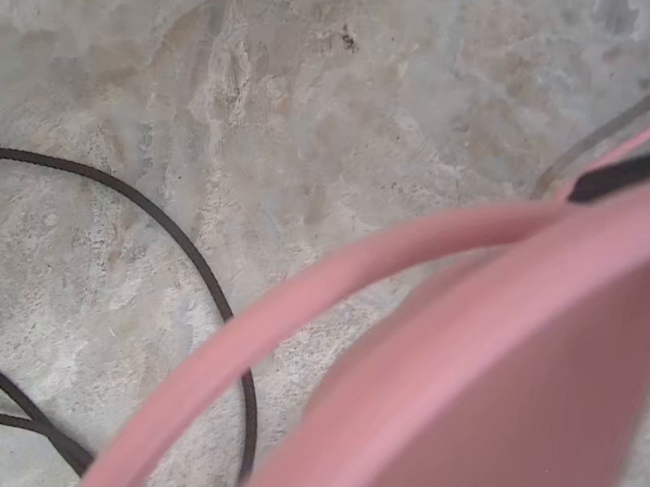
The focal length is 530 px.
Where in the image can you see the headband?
(411,434)

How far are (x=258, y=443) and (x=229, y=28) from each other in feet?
0.552

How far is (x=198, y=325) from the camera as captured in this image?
0.724 ft

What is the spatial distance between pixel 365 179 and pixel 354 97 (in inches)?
1.32

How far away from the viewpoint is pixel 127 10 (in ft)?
0.739

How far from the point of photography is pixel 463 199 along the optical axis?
0.811ft

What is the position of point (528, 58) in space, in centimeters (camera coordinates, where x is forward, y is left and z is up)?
(25.8, -8.0, 7.2)

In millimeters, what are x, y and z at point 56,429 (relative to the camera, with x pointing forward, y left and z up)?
(205, 115, -75)

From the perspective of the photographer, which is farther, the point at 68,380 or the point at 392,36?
the point at 392,36

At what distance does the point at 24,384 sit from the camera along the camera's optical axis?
20.4cm

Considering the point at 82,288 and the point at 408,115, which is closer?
the point at 82,288

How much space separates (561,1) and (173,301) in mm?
204

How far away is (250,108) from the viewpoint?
23.3 centimetres

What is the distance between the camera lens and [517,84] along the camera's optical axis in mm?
256

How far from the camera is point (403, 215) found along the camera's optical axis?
242 mm

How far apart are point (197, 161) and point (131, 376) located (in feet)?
0.300

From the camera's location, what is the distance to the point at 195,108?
228 millimetres

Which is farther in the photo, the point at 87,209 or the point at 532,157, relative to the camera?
the point at 532,157
